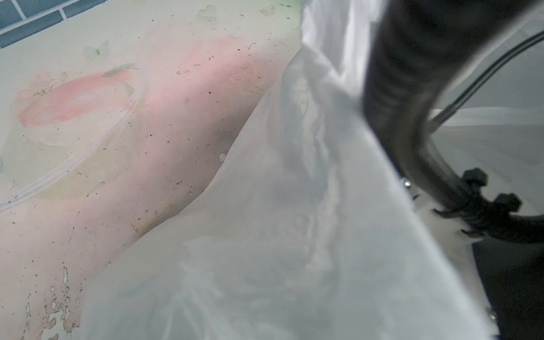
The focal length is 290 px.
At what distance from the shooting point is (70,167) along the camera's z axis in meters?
0.317

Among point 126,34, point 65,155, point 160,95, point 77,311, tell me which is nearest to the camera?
point 77,311

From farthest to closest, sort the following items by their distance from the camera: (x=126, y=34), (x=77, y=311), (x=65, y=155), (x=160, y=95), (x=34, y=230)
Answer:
(x=126, y=34)
(x=160, y=95)
(x=65, y=155)
(x=34, y=230)
(x=77, y=311)

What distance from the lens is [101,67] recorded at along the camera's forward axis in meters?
0.410

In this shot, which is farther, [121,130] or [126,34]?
[126,34]

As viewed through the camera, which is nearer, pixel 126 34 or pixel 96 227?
pixel 96 227

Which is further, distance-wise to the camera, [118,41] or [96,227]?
[118,41]

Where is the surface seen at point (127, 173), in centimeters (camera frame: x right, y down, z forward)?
(-17.5, 0.4, 32.2)

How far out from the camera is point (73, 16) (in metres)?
0.465

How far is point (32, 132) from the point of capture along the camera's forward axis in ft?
1.105

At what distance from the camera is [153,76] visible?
41.0 cm

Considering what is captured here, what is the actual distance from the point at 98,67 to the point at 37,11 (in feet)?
0.615

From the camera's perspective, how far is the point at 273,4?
52.5cm

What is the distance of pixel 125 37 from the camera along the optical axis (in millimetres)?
450

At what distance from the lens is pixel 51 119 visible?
13.78 inches

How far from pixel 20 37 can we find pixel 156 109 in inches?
12.80

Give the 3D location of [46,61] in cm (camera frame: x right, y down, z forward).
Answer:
(-35.4, -16.0, 40.6)

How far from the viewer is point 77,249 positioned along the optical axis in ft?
0.878

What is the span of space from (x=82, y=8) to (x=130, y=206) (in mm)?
428

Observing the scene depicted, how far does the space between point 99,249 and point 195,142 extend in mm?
162

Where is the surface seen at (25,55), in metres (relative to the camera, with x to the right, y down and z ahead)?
(-0.393, -0.172, 0.407)

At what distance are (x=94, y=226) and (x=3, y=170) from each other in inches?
5.97

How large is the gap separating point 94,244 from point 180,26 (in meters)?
0.358
